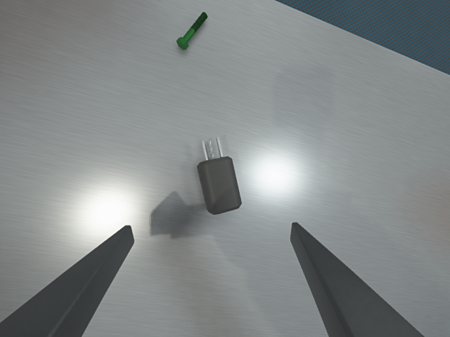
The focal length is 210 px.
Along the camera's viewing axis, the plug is 6.4 inches out.
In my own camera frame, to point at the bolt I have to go up.
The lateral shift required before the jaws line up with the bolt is 0.9 inches to the left.
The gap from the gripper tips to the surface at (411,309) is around 10.9 inches.
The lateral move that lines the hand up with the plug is 0.1 inches to the right.
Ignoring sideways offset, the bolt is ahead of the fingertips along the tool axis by 4.5 inches.
